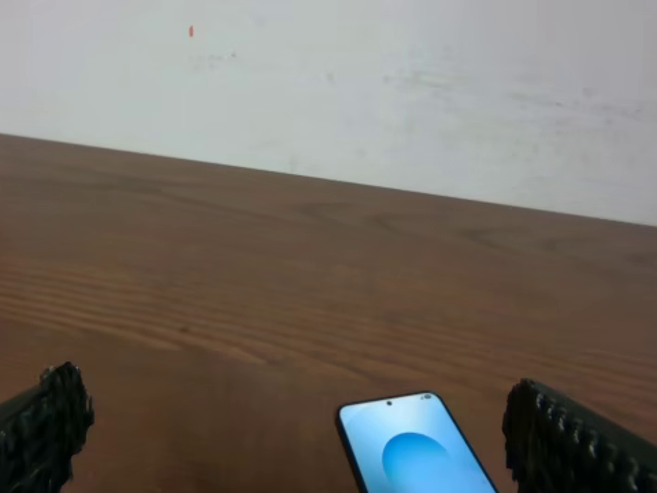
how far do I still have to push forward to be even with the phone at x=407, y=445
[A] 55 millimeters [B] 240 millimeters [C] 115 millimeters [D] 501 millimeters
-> [C] 115 millimeters
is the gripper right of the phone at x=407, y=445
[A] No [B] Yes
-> [A] No
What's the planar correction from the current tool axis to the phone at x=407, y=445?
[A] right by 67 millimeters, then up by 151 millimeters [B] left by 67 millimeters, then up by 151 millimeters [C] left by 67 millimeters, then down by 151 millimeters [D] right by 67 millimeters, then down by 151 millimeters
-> [D] right by 67 millimeters, then down by 151 millimeters
